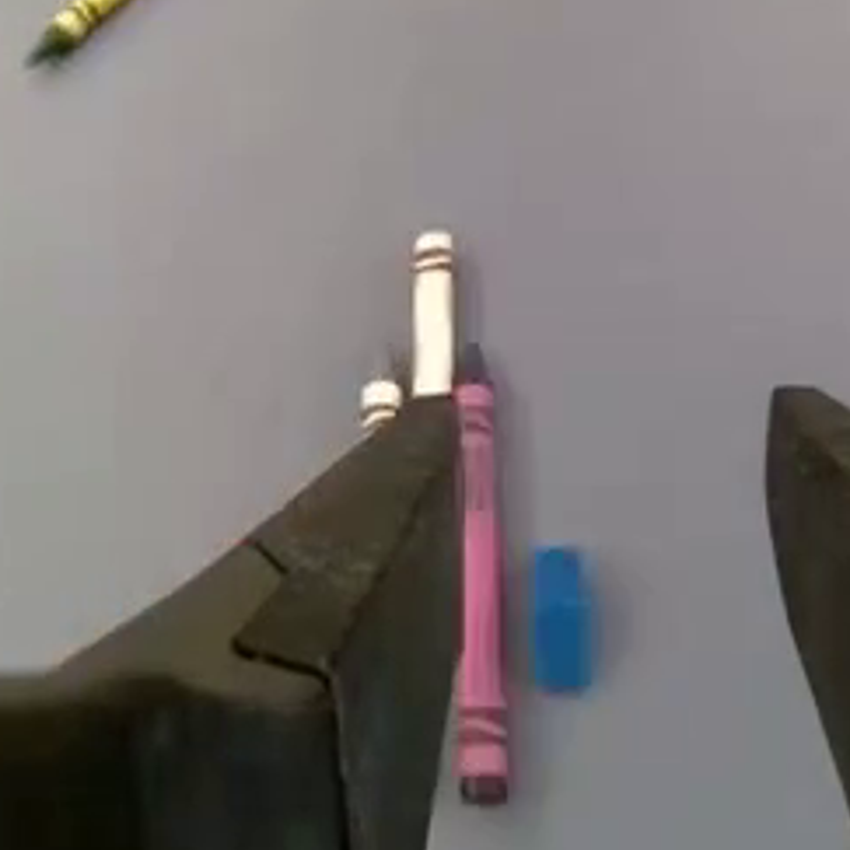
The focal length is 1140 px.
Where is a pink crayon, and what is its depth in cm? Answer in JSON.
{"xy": [480, 732], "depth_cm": 19.5}
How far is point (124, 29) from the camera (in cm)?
33.9
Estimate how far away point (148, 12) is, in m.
0.342
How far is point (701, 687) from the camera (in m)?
0.202
